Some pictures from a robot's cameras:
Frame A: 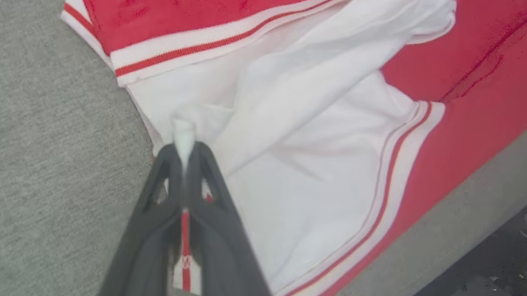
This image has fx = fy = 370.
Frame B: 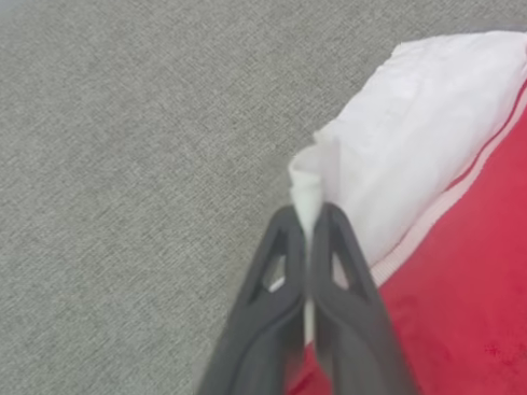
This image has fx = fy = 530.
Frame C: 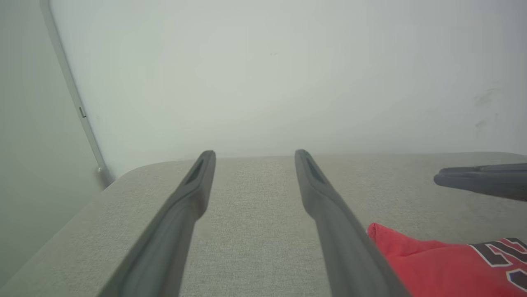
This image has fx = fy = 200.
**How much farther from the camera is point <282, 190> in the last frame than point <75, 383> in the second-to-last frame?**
15.9cm

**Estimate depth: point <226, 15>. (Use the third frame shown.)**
58.0cm

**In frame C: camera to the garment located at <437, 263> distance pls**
21.2cm

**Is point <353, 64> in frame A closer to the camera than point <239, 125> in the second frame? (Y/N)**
Y

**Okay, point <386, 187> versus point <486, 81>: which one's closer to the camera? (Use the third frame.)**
Point <386, 187>

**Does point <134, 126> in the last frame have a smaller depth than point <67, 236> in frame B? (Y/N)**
N

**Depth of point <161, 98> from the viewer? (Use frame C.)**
67.7cm

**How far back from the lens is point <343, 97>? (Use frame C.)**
66.5cm

